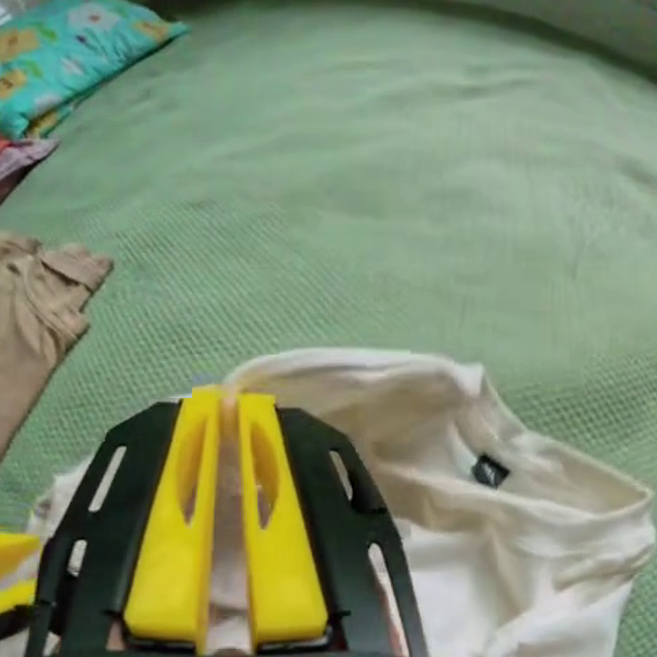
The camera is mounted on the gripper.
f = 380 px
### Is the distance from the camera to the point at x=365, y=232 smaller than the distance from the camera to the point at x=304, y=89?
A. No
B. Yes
B.

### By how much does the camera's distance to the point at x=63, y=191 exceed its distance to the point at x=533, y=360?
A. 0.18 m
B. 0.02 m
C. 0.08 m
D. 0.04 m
A.

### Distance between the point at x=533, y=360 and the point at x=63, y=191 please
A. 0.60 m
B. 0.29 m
A.

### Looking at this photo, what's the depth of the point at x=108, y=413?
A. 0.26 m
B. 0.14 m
A.

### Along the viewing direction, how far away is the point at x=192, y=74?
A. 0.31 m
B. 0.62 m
B.

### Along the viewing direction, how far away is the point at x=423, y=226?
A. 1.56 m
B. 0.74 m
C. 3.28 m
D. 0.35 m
D.

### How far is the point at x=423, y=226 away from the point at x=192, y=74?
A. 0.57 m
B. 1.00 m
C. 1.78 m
A.

